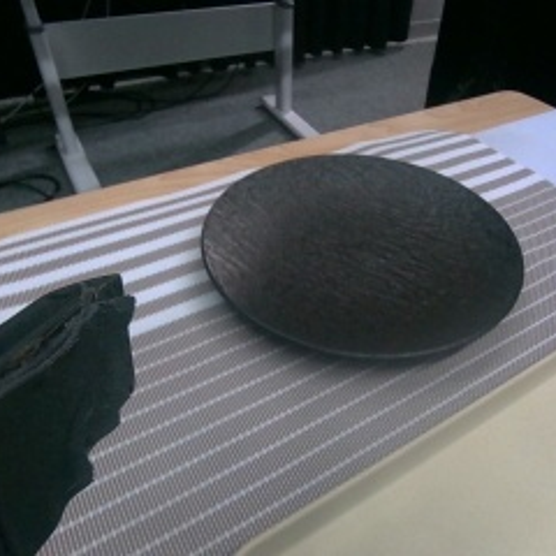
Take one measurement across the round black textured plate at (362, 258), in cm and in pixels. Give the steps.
True size ≈ 20.3 cm
Edge pixels: (202, 255), (520, 255)
Size in pixels = 520 - 202 = 318 px
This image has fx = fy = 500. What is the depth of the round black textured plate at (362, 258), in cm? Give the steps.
Depth = focal length × true size / size in pixels = 500 × 20.3 / 318 = 31.9 cm
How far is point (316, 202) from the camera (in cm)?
37.3
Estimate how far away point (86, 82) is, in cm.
186.2
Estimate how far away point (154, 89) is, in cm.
199.0
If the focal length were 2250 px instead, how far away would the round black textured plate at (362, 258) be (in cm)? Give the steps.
Depth = focal length × true size / size in pixels = 2250 × 20.3 / 318 = 143.6 cm
